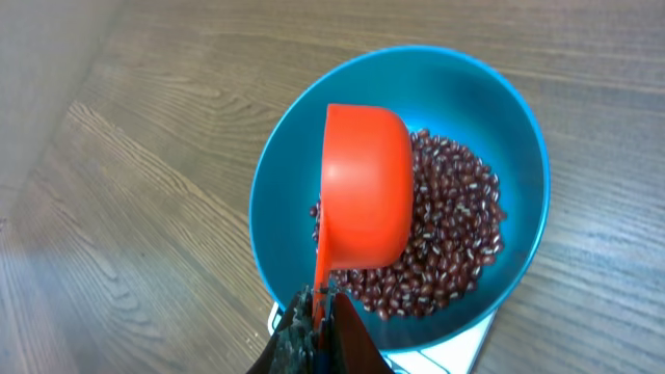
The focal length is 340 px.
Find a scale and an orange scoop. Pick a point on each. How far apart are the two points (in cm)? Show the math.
Scale: pixel (449, 357), depth ≈ 20.8 cm
Orange scoop: pixel (366, 167), depth ≈ 10.3 cm
Gap across the image ≈ 12.9 cm
Depth gap = 20.8 - 10.3 = 10.5 cm
Distance = sqrt(gap across the image^2 + depth gap^2) = sqrt(12.9^2 + 10.5^2) = 16.6 cm
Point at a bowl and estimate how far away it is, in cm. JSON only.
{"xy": [444, 91], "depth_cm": 20.4}
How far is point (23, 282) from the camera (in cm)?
58.0
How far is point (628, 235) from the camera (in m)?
0.200
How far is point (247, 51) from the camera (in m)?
0.450
